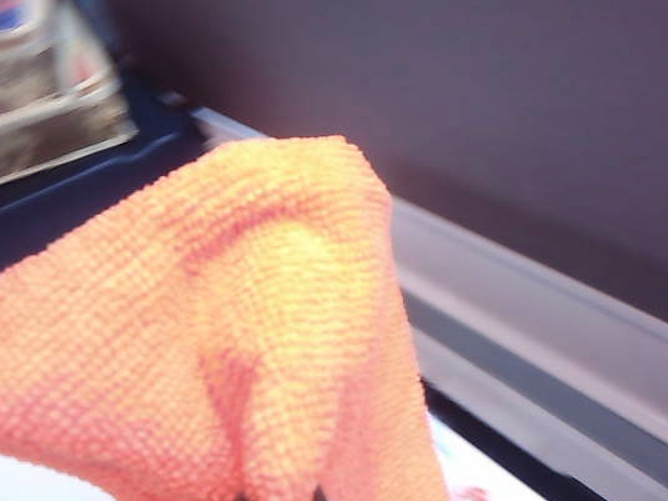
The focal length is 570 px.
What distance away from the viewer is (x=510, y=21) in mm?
305

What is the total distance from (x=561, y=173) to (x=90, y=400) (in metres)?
0.314

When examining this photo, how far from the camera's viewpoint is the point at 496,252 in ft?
1.197

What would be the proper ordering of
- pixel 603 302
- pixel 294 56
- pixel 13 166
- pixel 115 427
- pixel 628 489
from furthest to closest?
1. pixel 294 56
2. pixel 13 166
3. pixel 603 302
4. pixel 628 489
5. pixel 115 427

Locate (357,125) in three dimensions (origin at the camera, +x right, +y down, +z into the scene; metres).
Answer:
(0.019, -0.101, 0.459)

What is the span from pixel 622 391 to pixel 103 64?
430 millimetres

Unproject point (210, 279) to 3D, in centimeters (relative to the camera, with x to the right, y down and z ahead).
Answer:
(-2.1, 0.5, 9.8)

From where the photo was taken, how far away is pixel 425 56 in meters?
0.364

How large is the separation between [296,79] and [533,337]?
11.14 inches

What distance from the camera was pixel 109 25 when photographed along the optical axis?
69.6cm

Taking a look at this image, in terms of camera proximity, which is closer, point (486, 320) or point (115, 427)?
point (115, 427)

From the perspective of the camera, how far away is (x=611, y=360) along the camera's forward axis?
33.7 centimetres

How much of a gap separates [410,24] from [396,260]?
172 mm

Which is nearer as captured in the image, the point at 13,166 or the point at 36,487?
the point at 36,487

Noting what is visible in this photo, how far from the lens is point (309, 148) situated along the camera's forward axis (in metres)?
0.116

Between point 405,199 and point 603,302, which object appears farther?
point 405,199

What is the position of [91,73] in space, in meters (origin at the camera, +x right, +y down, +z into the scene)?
(-0.177, -0.130, 0.419)

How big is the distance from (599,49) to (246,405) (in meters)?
0.267

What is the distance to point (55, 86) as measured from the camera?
391 millimetres

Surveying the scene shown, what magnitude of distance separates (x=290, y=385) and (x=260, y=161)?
4.2 centimetres

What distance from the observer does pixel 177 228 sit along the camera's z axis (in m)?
0.096

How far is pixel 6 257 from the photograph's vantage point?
0.417 metres

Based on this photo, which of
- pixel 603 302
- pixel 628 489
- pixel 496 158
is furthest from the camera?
pixel 496 158
